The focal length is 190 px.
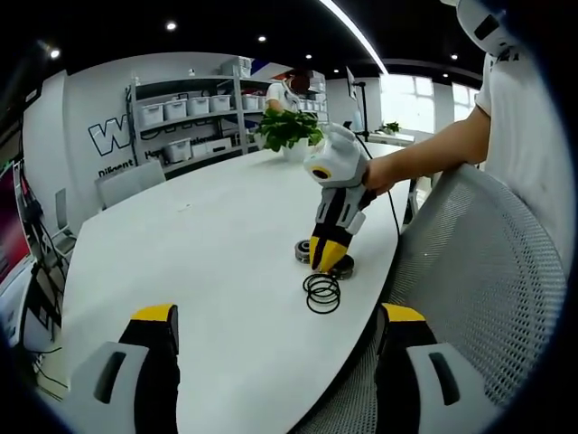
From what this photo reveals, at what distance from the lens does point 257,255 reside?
0.333 meters

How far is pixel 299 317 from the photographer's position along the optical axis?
21.5cm

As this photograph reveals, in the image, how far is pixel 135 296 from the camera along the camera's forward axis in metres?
0.243

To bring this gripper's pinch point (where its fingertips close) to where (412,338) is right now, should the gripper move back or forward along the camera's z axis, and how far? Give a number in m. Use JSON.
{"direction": "back", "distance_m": 0.053}

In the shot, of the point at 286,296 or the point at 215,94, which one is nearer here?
the point at 286,296

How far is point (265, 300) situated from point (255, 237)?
16.2cm

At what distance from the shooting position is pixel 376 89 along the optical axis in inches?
158.15

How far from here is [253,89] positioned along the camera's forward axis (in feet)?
9.316

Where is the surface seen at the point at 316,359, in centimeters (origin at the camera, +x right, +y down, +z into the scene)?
(3.3, 14.8, 16.3)

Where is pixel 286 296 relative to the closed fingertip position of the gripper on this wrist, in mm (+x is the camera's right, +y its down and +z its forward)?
(-2, 45, 132)

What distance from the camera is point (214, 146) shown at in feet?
7.992

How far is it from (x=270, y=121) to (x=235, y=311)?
93.2 cm

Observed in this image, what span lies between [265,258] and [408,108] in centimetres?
572.0

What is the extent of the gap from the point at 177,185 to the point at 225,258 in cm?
73.2

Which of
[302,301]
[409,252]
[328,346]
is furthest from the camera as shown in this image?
[409,252]

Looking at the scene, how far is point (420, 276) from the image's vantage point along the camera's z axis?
21.2 centimetres

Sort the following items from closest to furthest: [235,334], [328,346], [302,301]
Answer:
[328,346]
[235,334]
[302,301]

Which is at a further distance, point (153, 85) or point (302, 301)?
point (153, 85)

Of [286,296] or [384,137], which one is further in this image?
[384,137]

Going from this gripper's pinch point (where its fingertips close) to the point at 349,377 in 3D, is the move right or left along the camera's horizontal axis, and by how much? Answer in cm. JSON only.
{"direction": "right", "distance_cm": 6.5}

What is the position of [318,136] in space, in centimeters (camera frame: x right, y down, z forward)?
(16.7, -42.0, 89.5)

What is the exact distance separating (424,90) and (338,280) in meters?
5.893

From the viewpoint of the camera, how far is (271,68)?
3.110 m

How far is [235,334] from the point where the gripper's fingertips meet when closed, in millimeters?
131

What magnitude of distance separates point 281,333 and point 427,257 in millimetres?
228

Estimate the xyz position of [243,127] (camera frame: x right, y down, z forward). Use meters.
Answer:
(-0.596, -1.312, 2.464)

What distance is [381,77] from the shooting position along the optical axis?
375.4cm
